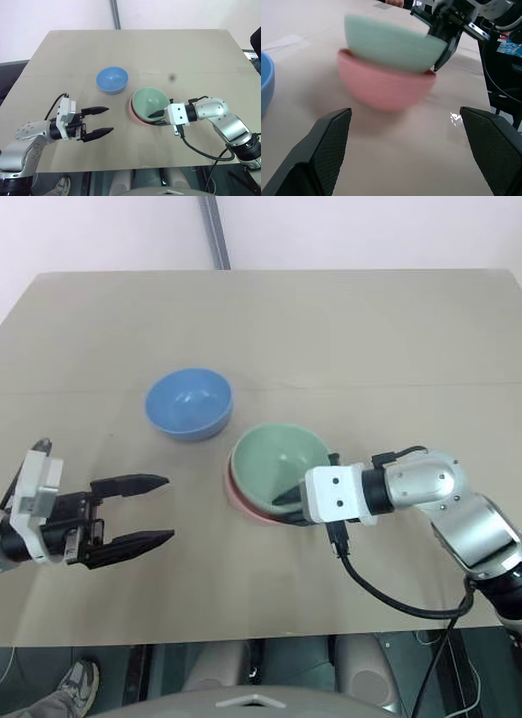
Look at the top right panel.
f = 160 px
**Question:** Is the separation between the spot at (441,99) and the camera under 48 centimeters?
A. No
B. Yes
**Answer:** B

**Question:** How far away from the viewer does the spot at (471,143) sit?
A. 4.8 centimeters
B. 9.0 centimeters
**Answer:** B

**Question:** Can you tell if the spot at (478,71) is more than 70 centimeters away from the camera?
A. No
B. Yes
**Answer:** A

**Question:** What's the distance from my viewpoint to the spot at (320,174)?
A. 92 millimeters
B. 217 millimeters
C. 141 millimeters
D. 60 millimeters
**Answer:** D

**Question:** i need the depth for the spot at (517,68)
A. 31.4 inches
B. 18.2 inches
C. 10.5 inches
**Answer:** A

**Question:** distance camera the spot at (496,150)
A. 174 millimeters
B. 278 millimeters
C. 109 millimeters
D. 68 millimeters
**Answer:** D

